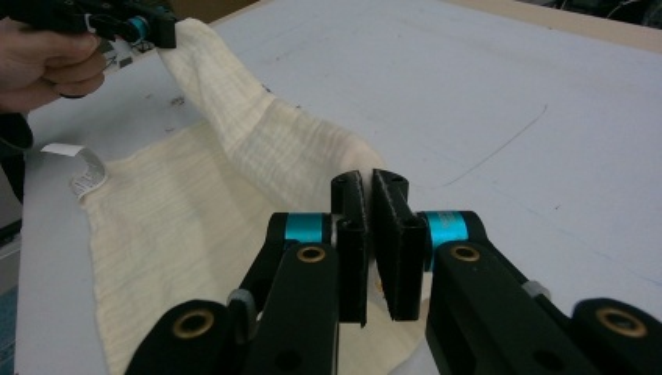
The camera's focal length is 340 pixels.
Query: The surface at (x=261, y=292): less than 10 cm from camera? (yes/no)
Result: yes
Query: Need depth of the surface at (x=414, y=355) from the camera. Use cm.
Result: 16.3 cm
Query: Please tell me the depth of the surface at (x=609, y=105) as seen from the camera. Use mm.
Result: 247 mm
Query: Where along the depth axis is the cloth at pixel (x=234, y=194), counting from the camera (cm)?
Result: 26.2 cm
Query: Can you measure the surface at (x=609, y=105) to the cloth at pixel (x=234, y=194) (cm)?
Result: 28.7 cm
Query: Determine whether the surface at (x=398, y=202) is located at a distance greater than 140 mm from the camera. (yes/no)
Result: no
